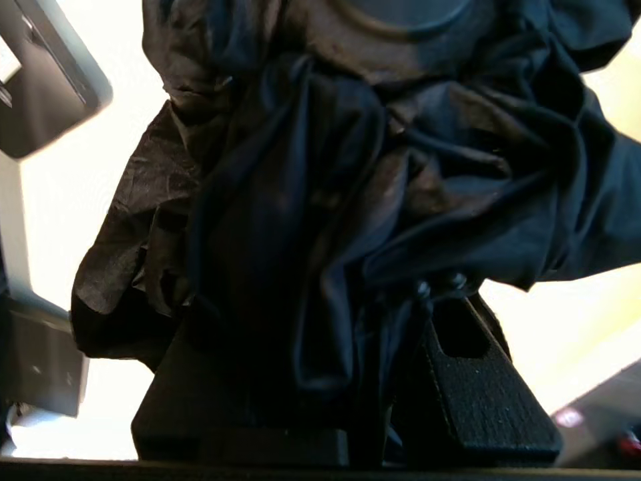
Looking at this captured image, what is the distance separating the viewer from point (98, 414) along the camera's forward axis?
0.56 meters

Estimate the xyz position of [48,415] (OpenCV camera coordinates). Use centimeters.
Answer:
(-37.1, 23.8, 54.5)

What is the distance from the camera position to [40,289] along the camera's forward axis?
41.2cm

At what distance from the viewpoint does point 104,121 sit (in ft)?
0.93

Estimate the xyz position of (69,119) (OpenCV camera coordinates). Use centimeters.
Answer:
(-17.4, -8.4, 27.9)

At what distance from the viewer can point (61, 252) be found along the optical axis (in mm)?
374

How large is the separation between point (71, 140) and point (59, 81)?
0.164ft

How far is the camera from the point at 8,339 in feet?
1.42

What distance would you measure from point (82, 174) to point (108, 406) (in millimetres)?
365

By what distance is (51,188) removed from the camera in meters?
0.33

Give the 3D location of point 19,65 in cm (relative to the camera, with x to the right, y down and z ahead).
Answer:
(-19.2, -11.2, 25.4)

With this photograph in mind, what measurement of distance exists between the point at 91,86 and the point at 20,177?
12.7 centimetres

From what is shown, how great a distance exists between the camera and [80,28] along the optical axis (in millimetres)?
246

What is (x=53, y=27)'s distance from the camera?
0.786 feet

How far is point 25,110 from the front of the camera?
0.28 metres

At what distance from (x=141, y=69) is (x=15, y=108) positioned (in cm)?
10.5

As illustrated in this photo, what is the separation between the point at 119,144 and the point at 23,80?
7.0 centimetres
